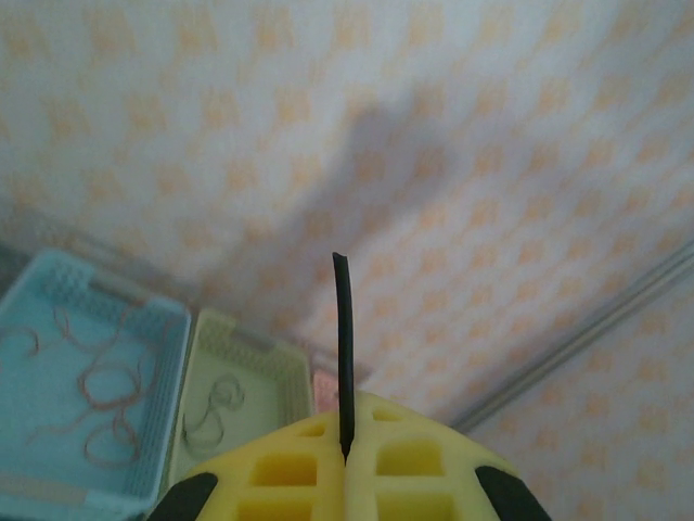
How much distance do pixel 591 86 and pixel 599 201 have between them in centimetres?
21.1

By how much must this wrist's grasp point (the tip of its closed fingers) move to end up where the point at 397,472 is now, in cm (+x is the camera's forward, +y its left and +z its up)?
(-2.2, -0.8, -0.1)

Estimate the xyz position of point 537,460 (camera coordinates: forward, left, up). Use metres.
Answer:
(0.880, -0.407, -0.414)

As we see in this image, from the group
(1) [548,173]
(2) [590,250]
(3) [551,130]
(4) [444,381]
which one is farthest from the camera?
(4) [444,381]

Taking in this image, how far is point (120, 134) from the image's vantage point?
55.1cm

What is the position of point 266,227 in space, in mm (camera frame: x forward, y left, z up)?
(664, 117, 53)

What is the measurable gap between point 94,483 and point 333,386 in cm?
39.6

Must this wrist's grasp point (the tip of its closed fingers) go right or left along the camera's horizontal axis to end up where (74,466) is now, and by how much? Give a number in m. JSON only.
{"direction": "left", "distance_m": 0.296}

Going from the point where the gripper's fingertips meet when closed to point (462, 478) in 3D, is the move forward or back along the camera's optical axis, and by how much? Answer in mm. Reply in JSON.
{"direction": "back", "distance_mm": 33}

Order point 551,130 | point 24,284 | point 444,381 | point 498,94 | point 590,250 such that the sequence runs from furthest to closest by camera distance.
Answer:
point 444,381, point 590,250, point 551,130, point 498,94, point 24,284

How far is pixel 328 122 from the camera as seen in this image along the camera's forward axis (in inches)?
23.03

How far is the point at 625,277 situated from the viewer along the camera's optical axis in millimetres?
853

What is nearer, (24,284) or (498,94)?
(24,284)

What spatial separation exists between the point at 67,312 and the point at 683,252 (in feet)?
3.534

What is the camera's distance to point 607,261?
82.0 cm

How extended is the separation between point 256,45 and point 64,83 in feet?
0.771

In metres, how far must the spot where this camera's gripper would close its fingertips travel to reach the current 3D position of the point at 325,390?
0.700

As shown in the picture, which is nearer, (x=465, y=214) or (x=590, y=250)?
(x=465, y=214)

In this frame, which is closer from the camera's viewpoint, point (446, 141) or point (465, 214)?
point (446, 141)

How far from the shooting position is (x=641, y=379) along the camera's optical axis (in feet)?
2.634

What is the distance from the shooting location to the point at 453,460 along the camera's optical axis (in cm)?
6.5

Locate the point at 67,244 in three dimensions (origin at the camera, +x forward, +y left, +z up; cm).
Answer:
(62.8, 40.6, 2.5)

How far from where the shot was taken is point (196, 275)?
69.4cm

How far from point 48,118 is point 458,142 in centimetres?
54.9

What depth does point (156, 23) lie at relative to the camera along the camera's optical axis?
1.600 feet

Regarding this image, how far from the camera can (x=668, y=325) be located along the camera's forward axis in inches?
31.85

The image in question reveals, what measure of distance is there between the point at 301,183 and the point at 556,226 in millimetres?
459
